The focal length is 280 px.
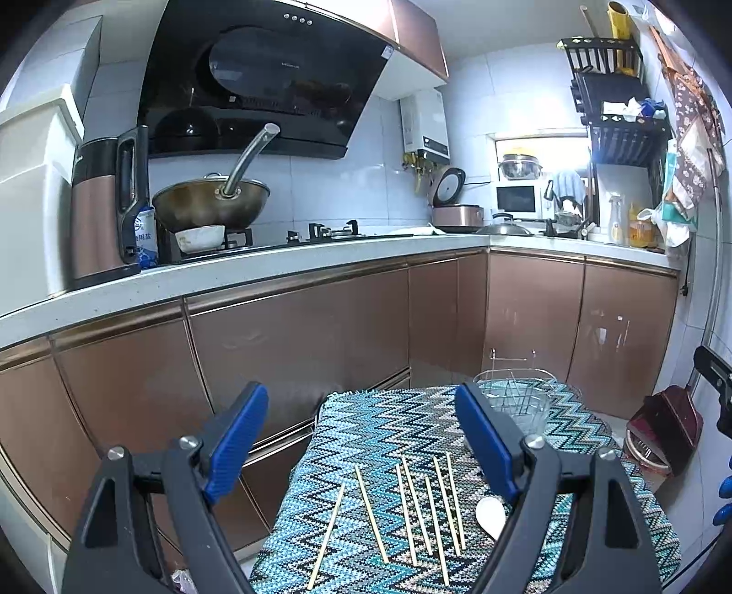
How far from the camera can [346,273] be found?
0.606 meters

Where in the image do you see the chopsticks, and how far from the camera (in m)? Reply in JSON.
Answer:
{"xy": [406, 512], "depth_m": 0.311}

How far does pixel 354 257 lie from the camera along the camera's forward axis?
0.607 m

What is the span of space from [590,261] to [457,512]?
1.023 metres

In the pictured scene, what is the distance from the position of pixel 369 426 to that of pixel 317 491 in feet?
0.597

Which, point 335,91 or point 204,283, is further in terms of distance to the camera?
point 335,91

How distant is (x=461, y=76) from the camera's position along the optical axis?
4.584 feet

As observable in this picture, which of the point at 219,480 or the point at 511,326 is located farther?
the point at 511,326

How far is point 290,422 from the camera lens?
0.563 meters

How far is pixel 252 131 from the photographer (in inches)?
31.61

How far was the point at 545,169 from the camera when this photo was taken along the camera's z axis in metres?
1.306

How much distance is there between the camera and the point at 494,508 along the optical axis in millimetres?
280

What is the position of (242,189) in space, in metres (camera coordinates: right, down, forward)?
(-0.268, -0.266, 0.550)

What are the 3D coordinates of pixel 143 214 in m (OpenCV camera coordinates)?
(-0.539, -0.231, 0.509)

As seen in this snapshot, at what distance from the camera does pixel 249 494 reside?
498 millimetres

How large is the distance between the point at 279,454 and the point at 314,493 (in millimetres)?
220

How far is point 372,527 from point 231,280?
0.432 metres

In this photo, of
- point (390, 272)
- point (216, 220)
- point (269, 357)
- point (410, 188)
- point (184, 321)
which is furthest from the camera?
point (410, 188)
